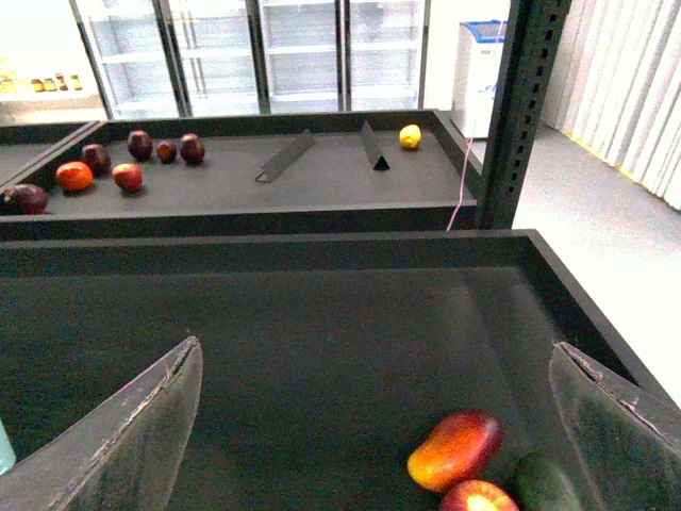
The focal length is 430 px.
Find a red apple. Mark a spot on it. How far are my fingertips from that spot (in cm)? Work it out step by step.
Where the fingertips would meet: at (374, 355), depth ≈ 10.0 cm
Red apple: at (129, 176), depth ≈ 110.8 cm
Forward = object depth − fingertip depth = 110.8 − 10.0 = 100.8 cm
Right of the fingertips ≈ -56.4 cm
Down from the fingertips ≈ -24.5 cm
Straight-line distance = √(forward² + right² + down²) = √(100.8² + (-56.4)² + (-24.5)²) = 118.1 cm
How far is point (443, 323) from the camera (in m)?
0.70
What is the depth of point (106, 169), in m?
1.24
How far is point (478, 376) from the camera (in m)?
0.60
